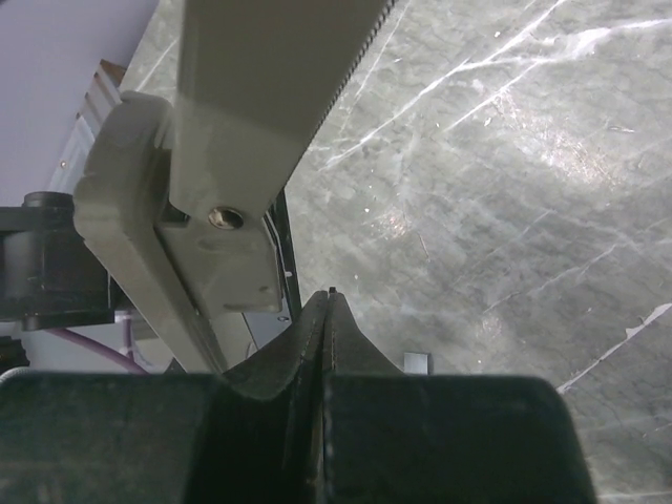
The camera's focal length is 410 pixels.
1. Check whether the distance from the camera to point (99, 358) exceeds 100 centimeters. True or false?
false
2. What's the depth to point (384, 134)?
around 26.8 centimeters
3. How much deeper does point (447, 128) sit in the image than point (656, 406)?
around 6.3 centimeters
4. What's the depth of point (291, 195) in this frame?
around 31.1 centimeters
